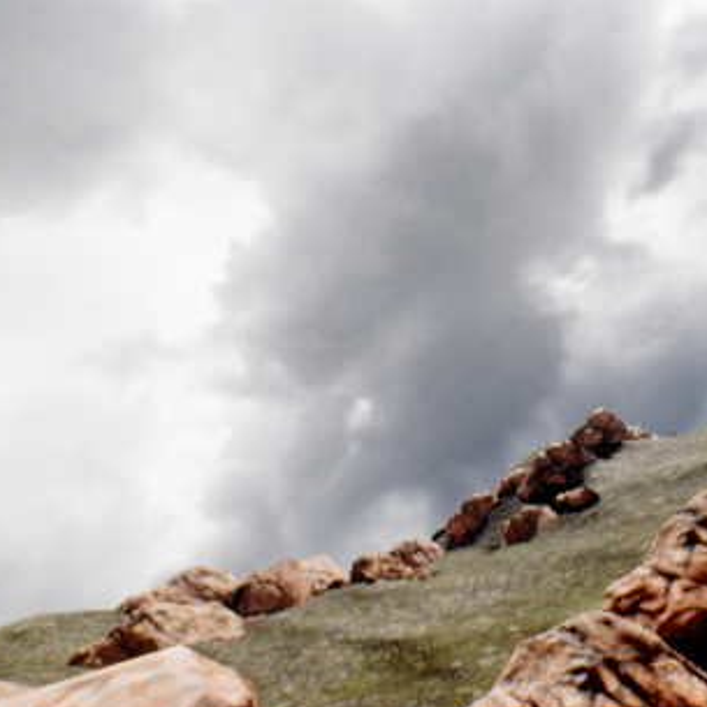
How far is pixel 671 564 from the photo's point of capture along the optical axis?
44.0 m

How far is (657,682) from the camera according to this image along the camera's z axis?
3288 centimetres

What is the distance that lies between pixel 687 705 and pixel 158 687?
2652 centimetres

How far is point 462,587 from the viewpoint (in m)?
79.5

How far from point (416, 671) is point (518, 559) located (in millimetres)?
26740

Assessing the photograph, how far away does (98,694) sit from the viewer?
604 inches

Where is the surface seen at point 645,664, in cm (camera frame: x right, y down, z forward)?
(1336, 1370, 3373)

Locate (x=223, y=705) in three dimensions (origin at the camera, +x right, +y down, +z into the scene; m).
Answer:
(-2.02, 5.90, 14.09)

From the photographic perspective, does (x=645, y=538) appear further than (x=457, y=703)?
Yes

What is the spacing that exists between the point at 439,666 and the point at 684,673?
25778 millimetres

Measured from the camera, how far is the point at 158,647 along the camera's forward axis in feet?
282

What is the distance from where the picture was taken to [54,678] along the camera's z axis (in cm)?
8503

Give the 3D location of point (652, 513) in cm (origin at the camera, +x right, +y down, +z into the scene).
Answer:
(3114, 1611, 7501)

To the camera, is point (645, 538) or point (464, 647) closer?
point (464, 647)

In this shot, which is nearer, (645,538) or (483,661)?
(483,661)

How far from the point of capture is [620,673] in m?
32.9

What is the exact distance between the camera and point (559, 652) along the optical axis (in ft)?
115

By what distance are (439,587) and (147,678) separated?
6976 centimetres

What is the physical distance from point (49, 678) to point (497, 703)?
217 feet

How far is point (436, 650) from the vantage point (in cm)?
5969

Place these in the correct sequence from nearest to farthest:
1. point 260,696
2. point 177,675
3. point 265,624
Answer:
1. point 177,675
2. point 260,696
3. point 265,624

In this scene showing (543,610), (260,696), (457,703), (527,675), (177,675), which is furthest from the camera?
(260,696)

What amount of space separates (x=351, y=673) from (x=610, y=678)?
34747 millimetres
